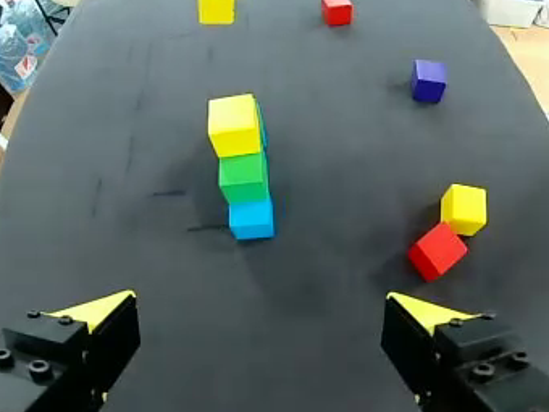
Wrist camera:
With fingers that open to 1 cm, is the yellow cube seen at (x=234, y=133) too wide for the gripper to close around it? Answer yes or no.
Yes.
in the frame, does the green cube seen at (x=241, y=173) sit left or right of the purple cube seen at (x=428, y=73)?
left
Across the image, toward the green cube seen at (x=241, y=173), which way does the red cube seen at (x=440, y=248) need to go? Left or right?
left
